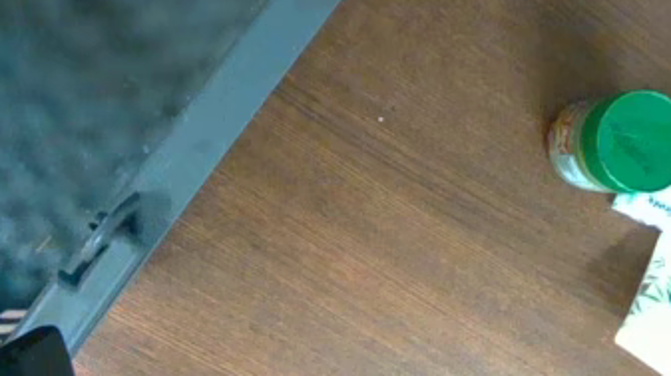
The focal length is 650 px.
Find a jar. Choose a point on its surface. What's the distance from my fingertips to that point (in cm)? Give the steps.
Where the fingertips would meet: at (390, 359), depth: about 9.5 cm
Jar: at (622, 142), depth: about 40.5 cm
Forward = object depth - fingertip depth = 40.5 - 9.5 = 31.0 cm
Right of the fingertips: about 14.2 cm
Down from the fingertips: about -2.7 cm
Straight-line distance = sqrt(forward^2 + right^2 + down^2) = sqrt(31.0^2 + 14.2^2 + (-2.7)^2) = 34.2 cm
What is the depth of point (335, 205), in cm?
45.7
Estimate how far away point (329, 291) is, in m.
0.453
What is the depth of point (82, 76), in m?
0.408
